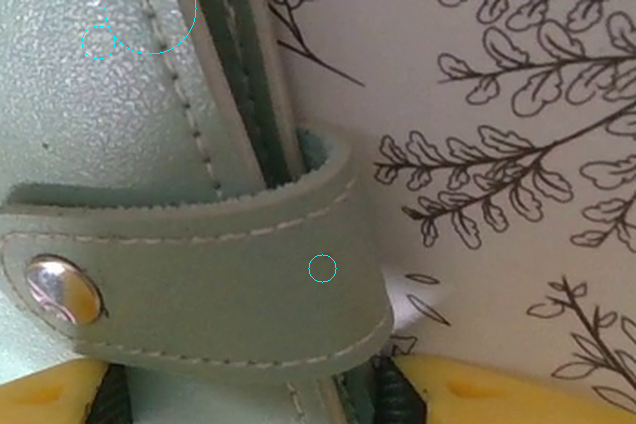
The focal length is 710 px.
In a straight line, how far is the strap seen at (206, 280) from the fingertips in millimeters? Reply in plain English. Looks like 31mm.
